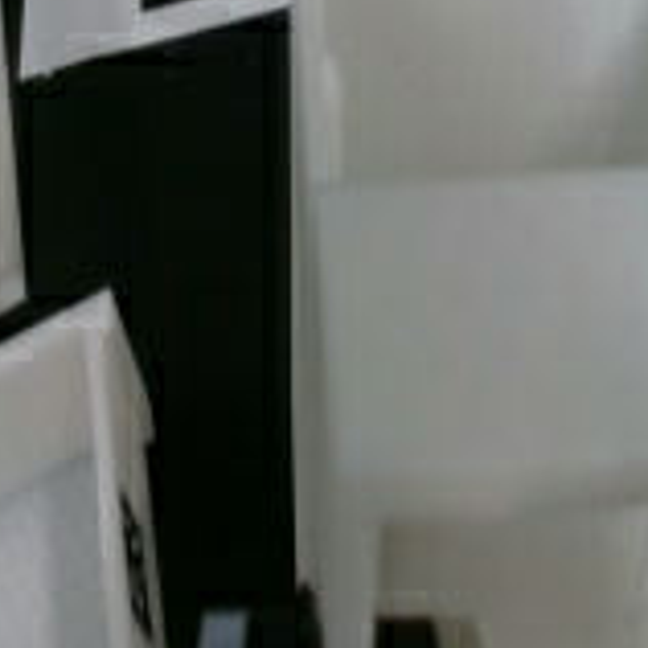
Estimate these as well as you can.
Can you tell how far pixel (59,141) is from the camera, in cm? 26.0 centimetres from the camera.
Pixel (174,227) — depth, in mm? Its depth is about 244 millimetres.
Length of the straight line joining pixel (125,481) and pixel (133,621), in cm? About 2.6 centimetres apart.
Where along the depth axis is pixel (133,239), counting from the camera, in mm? Approximately 244 millimetres.
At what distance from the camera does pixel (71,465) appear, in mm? It's 212 millimetres away.
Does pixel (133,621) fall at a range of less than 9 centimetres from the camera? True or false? False.
